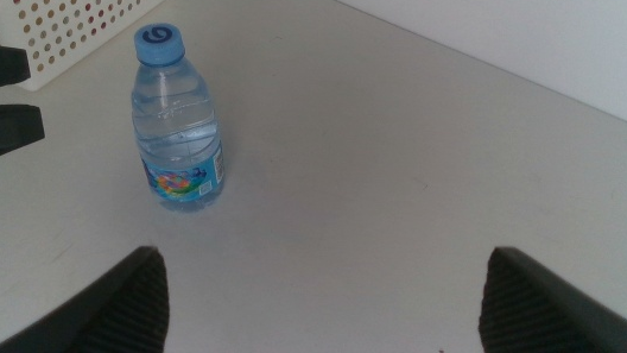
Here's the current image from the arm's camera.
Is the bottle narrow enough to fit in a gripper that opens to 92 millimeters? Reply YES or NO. YES
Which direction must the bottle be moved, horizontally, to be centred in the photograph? right
